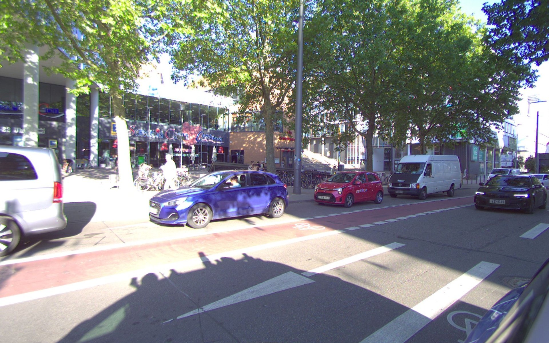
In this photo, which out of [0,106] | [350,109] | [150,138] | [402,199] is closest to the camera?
[402,199]

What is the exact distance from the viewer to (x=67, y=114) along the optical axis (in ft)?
88.0

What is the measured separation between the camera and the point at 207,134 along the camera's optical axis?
4430cm

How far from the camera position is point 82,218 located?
788 centimetres

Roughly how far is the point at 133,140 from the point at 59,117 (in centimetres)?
820

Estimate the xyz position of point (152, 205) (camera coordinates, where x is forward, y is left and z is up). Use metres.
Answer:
(7.45, 3.11, -0.93)

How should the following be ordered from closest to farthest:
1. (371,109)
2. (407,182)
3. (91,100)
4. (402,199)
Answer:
(402,199), (407,182), (371,109), (91,100)

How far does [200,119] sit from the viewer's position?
140 feet

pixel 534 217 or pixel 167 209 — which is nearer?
pixel 167 209

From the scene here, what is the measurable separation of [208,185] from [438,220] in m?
6.93

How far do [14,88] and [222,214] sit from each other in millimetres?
42102

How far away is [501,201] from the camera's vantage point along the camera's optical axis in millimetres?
10668

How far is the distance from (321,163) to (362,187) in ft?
176

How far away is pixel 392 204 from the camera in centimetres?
1238

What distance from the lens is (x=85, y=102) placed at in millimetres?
38138

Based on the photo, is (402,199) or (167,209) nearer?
(167,209)

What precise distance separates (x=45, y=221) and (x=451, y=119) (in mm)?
34648

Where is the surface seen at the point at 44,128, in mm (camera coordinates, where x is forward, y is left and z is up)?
(28372, 22665, 3801)

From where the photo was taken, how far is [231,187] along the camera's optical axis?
7738 mm

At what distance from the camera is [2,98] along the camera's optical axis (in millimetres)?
33566

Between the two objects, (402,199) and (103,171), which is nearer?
(402,199)

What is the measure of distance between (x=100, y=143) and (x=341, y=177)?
109 ft

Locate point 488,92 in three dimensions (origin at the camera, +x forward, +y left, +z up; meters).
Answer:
(27.34, -20.96, 7.03)
